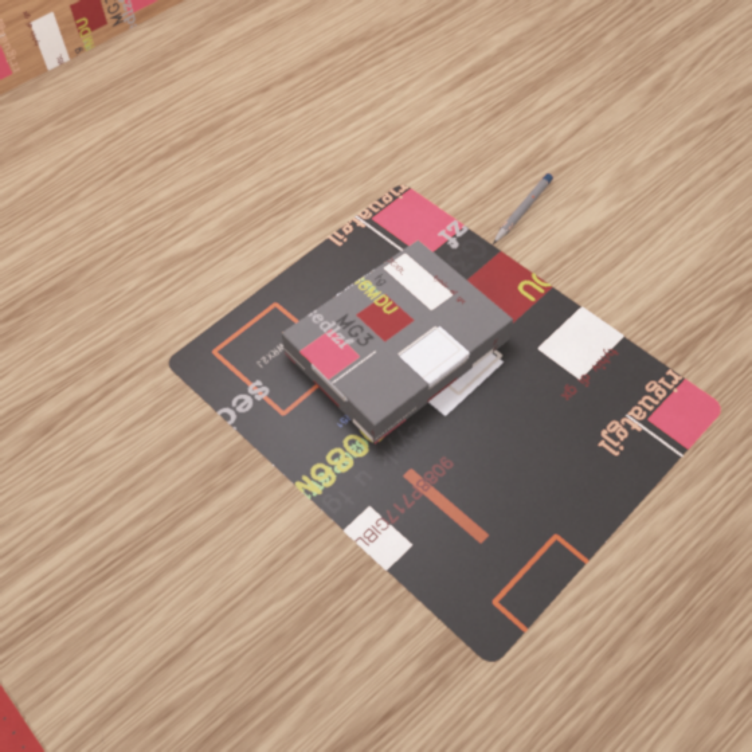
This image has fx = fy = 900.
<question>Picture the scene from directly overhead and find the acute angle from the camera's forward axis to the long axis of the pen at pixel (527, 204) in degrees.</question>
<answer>36°</answer>
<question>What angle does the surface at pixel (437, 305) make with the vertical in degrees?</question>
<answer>90°</answer>
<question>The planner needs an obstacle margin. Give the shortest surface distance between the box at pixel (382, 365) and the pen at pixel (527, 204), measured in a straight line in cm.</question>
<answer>6.2 cm</answer>
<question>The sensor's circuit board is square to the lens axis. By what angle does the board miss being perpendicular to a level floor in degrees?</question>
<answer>57°</answer>
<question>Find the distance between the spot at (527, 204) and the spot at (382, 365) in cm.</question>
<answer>23.9 cm</answer>
